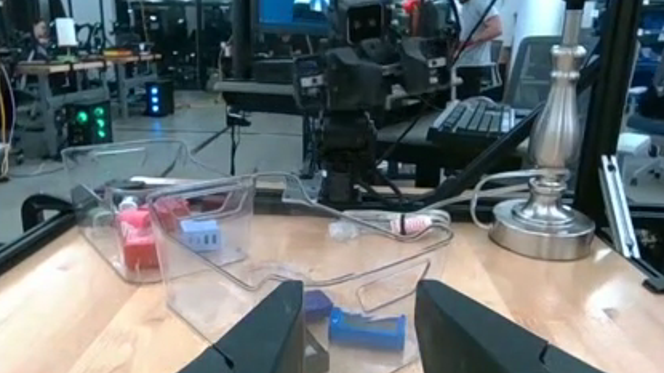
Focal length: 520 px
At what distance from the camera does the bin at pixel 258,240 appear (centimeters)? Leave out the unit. 66.6
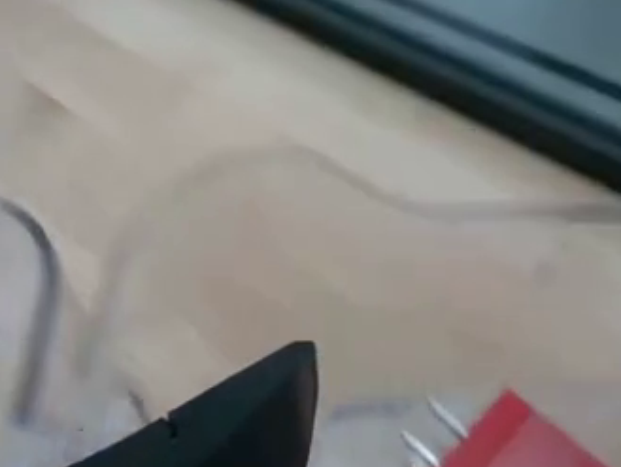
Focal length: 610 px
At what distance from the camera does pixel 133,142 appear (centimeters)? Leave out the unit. 30.3
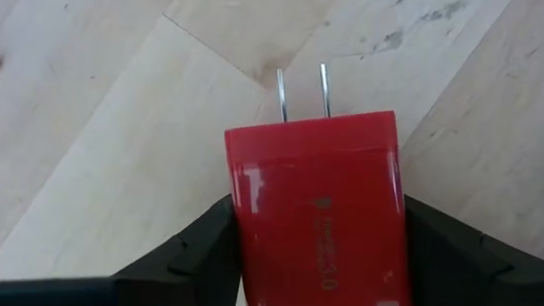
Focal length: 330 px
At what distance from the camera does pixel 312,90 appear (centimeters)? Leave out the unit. 11.0
